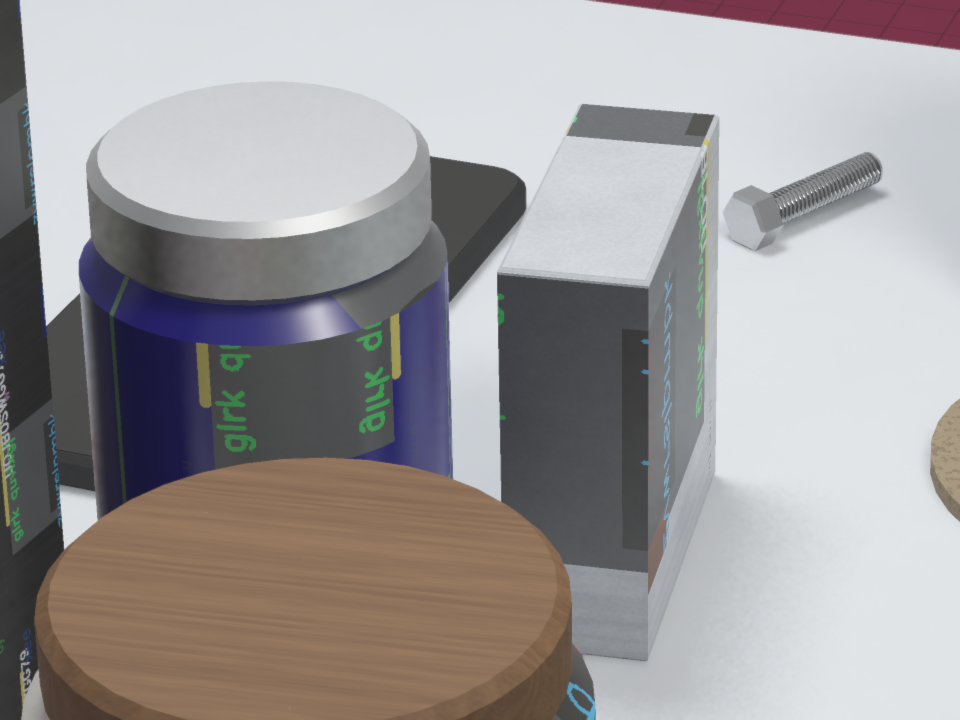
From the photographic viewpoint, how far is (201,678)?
21.30 inches

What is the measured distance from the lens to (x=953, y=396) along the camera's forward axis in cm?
85.5

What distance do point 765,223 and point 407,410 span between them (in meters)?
0.268

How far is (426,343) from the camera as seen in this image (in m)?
0.656

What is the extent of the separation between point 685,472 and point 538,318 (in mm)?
68

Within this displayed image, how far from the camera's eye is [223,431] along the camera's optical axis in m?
0.645

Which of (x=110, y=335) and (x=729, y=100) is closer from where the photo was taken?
(x=110, y=335)

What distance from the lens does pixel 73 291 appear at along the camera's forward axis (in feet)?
2.967

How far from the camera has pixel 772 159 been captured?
957mm

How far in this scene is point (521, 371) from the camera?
74.1 cm

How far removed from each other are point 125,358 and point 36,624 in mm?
99

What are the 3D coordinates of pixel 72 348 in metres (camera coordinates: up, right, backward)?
(0.002, -0.088, -0.864)

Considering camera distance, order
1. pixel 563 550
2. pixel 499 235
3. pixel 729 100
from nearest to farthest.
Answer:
pixel 563 550 < pixel 499 235 < pixel 729 100

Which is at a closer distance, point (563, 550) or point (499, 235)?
point (563, 550)

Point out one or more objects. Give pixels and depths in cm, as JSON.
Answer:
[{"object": "bolt", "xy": [770, 210], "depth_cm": 91.1}]

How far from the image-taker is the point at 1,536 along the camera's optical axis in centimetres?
63.7

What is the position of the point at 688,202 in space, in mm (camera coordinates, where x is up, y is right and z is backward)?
(30, 40, -761)
